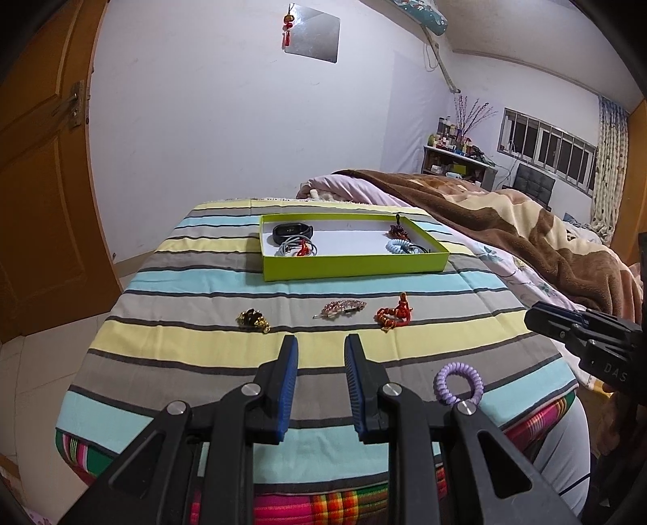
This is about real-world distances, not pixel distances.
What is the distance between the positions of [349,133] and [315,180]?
1.001m

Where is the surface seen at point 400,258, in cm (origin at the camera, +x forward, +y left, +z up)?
(32.7, -11.0, 2.6)

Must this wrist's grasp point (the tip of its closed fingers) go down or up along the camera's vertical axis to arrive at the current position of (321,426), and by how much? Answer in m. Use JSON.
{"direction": "down", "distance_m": 0.074}

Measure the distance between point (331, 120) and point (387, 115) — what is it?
603mm

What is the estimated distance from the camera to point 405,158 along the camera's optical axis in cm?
207.5

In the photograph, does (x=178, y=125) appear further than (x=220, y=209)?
Yes

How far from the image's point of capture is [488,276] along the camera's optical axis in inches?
14.36

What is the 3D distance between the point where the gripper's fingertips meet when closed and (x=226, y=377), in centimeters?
10.7

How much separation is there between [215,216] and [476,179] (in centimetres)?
253.9

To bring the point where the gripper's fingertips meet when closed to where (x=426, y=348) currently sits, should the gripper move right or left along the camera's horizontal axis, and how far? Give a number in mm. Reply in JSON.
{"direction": "right", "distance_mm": 110}

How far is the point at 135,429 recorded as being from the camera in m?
0.124

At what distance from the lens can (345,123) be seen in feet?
4.915

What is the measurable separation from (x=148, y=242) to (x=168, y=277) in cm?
113.5

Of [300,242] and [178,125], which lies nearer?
[300,242]

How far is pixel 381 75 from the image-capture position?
1413mm

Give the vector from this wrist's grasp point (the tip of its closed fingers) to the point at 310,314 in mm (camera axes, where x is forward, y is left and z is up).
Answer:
(132, 10, -5)

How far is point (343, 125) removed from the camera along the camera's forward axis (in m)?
1.499

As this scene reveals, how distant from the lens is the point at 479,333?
0.831 feet

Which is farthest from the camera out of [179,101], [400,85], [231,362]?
[400,85]

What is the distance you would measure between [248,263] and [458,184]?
1.501 metres

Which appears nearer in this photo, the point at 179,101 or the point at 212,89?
the point at 179,101

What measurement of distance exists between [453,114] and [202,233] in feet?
9.725

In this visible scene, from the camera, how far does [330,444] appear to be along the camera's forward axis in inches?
5.79

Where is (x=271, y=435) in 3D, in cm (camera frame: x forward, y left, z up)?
(6.4, 1.5, -4.8)

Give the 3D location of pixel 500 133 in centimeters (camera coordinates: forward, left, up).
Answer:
(176.6, -190.2, 152.5)

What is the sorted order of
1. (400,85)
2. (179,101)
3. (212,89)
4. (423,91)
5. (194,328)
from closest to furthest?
(194,328)
(179,101)
(212,89)
(400,85)
(423,91)

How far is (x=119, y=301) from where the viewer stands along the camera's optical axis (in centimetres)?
23.5
